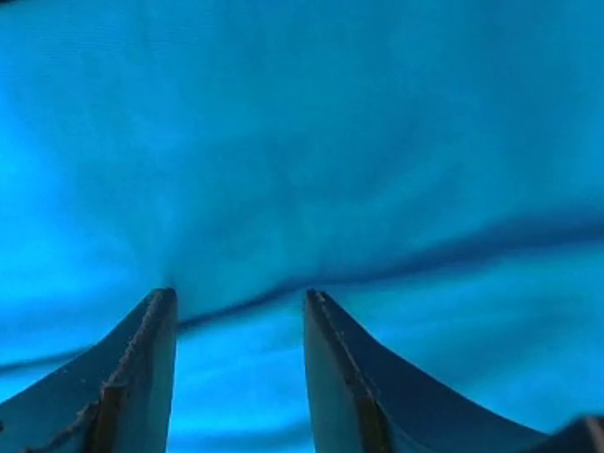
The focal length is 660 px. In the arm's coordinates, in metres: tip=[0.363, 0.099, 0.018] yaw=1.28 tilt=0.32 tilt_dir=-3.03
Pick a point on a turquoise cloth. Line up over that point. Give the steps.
Turquoise cloth: pixel (479, 118)
Spot straight below the gripper: (239, 292)
Error right in the image ≈ 0.046 m
Error up in the image ≈ 0.045 m
Image right, in the arm's axes = (cos(yaw), sin(yaw)) = (cos(1.28), sin(1.28)) = (0.287, 0.958)
Image up, in the arm's axes = (-sin(yaw), cos(yaw)) = (-0.958, 0.287)
Move = error right × image right + error up × image up = 0.046 × (0.287, 0.958) + 0.045 × (-0.958, 0.287) = (-0.030, 0.057) m
Target = tip + move = (0.363, 0.099) + (-0.030, 0.057) = (0.333, 0.156) m
Distance to move = √((-0.030)² + 0.057²) = 0.064 m
Already lined up (within 0.02 m)? 0.064 ≥ 0.02, so no
